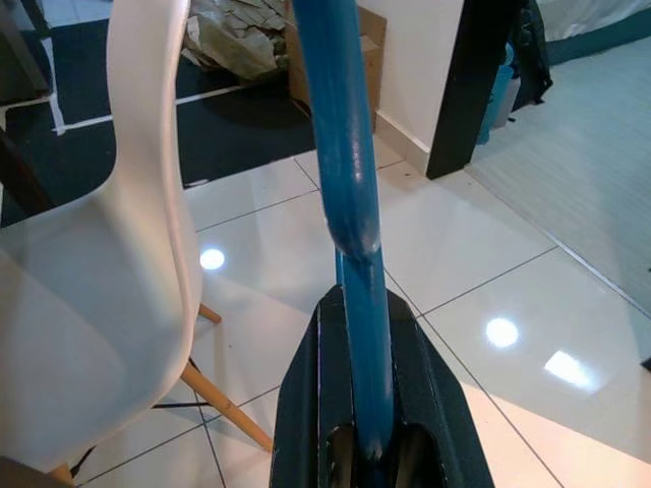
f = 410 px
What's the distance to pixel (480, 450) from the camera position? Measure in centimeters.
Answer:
~6.2cm
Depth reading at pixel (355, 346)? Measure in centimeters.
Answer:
~6.6cm
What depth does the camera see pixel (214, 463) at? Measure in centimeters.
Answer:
~83.4cm
